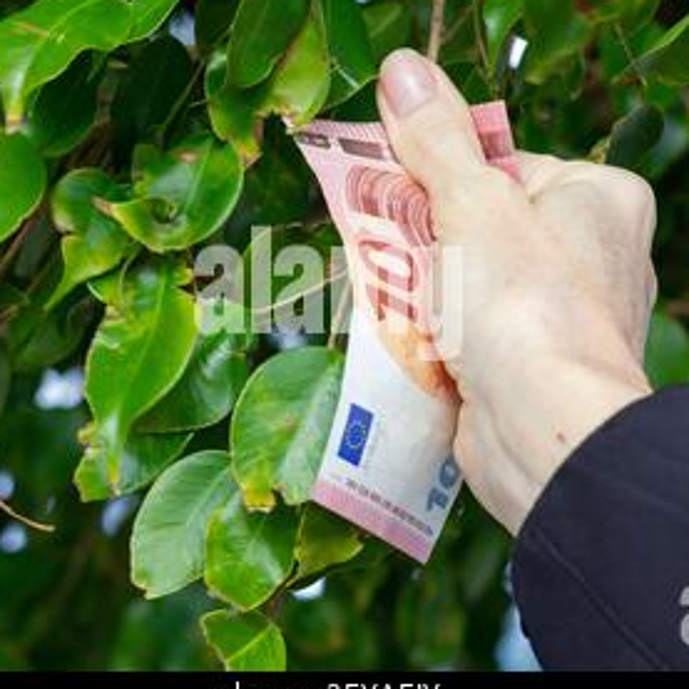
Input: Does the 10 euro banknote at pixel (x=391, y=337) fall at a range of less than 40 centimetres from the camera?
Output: nope
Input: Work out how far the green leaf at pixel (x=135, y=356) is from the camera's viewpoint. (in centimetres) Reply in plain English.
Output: The depth is 88.6 centimetres.
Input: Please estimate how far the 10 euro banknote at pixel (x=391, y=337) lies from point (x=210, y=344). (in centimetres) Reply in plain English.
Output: Around 6.7 centimetres.
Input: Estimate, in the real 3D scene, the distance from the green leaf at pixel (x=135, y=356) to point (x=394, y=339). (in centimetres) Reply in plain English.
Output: Around 7.9 centimetres.
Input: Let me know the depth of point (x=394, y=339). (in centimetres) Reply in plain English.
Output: Depth: 86.8 centimetres.
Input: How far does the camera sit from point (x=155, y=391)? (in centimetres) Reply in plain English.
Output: About 88.1 centimetres.
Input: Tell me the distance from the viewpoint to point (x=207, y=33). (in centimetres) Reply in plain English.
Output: Maybe 94.6 centimetres.
